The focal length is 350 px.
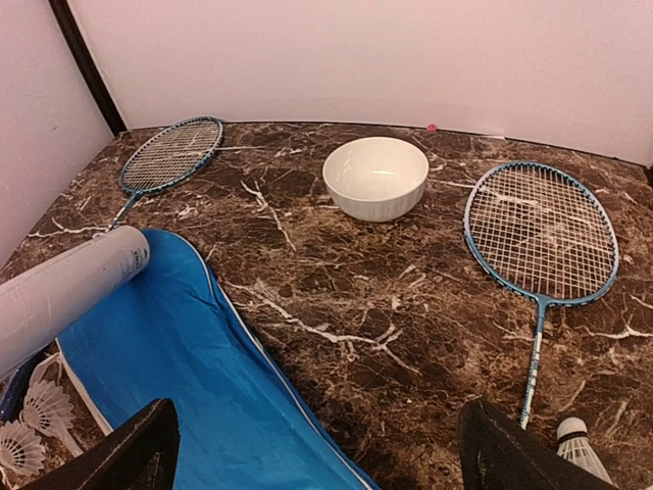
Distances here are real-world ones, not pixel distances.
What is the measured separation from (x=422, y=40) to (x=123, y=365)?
22.80 inches

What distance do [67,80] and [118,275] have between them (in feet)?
2.039

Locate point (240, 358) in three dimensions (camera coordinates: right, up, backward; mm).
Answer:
(-65, -96, -282)

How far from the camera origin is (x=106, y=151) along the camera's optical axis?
69.5cm

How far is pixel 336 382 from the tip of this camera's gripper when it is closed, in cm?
21.3

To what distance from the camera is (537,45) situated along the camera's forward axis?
1.252 ft

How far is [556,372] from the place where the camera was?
25.5 centimetres

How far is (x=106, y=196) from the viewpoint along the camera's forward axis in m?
0.563

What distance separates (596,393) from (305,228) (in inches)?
14.44

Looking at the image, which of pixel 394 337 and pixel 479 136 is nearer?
pixel 394 337

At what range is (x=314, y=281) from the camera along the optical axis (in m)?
0.370

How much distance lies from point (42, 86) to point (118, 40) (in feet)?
0.667

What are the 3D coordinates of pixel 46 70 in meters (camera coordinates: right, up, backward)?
(-0.604, 0.390, -0.549)

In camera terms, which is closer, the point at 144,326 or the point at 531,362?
the point at 531,362

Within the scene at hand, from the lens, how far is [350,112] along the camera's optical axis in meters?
0.588

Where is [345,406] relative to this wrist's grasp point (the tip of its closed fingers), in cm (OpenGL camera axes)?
(2.4, -8.6, -18.4)

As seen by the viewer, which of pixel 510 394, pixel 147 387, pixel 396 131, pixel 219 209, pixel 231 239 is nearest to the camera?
pixel 510 394

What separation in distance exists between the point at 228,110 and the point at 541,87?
582 mm

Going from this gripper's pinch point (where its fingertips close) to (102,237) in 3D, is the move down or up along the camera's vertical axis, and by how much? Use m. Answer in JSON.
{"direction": "up", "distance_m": 0.062}

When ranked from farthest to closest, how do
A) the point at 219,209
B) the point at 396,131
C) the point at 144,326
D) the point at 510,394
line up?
the point at 396,131, the point at 219,209, the point at 144,326, the point at 510,394

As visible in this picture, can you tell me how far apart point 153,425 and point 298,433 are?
6.80 inches

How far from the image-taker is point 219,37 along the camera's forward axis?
537 millimetres

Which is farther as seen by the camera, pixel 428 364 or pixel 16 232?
pixel 16 232

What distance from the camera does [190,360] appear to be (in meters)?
0.306

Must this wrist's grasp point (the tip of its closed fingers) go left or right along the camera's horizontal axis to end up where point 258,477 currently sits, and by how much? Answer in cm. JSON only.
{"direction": "left", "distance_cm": 4.4}

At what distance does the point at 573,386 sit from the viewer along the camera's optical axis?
0.242 meters

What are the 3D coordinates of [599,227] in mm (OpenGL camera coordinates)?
(358, 24, -343)
